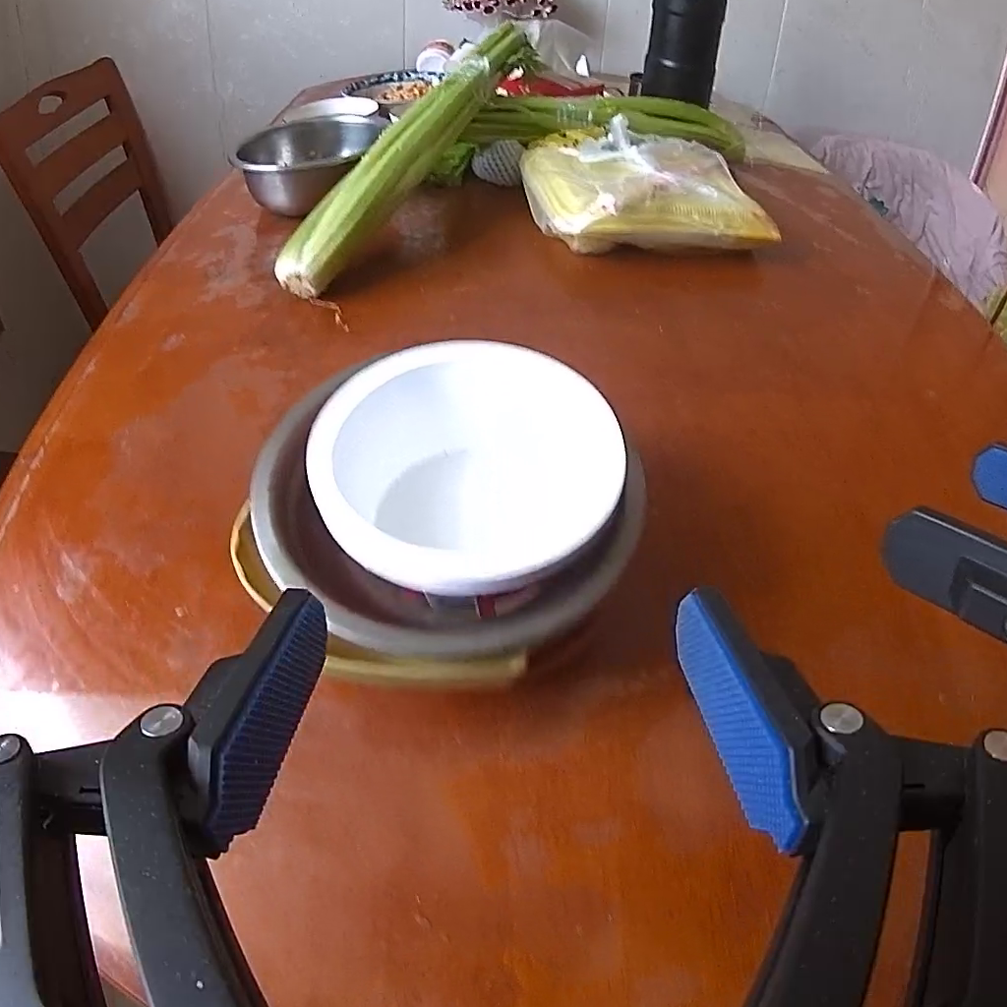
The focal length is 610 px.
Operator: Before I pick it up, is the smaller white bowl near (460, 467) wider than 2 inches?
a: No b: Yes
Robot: b
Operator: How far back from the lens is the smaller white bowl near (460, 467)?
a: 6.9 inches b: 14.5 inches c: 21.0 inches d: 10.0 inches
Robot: d
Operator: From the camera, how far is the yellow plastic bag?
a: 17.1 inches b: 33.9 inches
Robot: a
